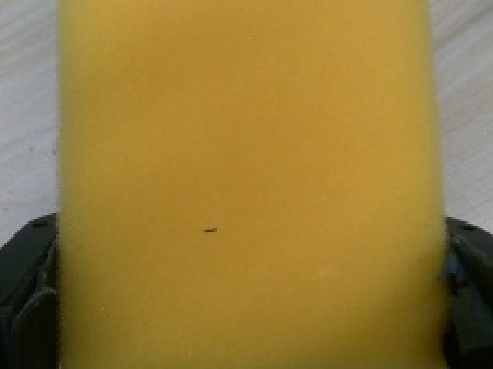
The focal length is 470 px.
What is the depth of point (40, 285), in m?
0.076
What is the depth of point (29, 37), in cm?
16.5
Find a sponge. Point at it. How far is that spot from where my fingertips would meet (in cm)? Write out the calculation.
Where the fingertips would meet: pixel (244, 248), depth ≈ 11.4 cm
Sponge: pixel (253, 244), depth ≈ 7.9 cm
Ahead = object depth - fingertip depth = 7.9 - 11.4 = -3.5 cm
Right of the fingertips ≈ -0.2 cm
Down from the fingertips ≈ -0.3 cm
Distance = √(ahead² + right² + down²) = √((-3.5)² + (-0.2)² + (-0.3)²) = 3.5 cm
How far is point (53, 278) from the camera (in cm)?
8.1
